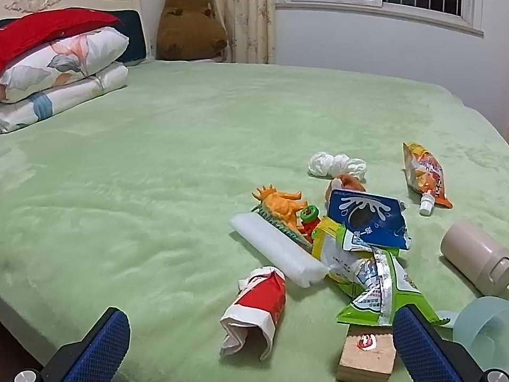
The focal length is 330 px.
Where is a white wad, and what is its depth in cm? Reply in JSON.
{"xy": [336, 163], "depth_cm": 45.9}
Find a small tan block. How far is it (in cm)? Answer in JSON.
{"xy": [365, 354], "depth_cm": 18.8}
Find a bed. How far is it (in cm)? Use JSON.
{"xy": [131, 215], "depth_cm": 37.9}
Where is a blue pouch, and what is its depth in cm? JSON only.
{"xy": [363, 220], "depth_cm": 30.3}
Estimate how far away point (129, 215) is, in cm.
37.9
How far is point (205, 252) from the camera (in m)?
0.318
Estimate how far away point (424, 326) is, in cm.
9.3
